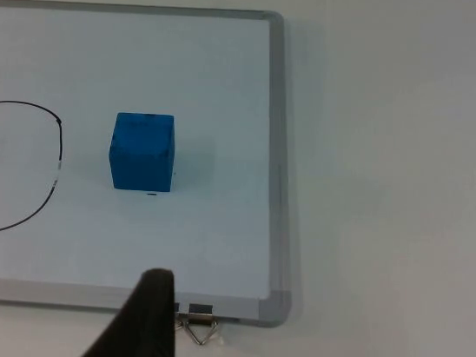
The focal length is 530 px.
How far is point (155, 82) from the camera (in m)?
0.557
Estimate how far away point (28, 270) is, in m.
0.421
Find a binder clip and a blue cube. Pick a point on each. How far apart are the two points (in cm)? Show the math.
Binder clip: at (200, 323), depth ≈ 39.4 cm
Blue cube: at (143, 151), depth ≈ 43.1 cm
Gap in the image plane ≈ 13.7 cm
Depth gap = 43.1 − 39.4 = 3.7 cm
Distance = √(gap in the image plane² + depth gap²) = √(13.7² + 3.7²) = 14.2 cm
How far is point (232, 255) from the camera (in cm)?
42.6
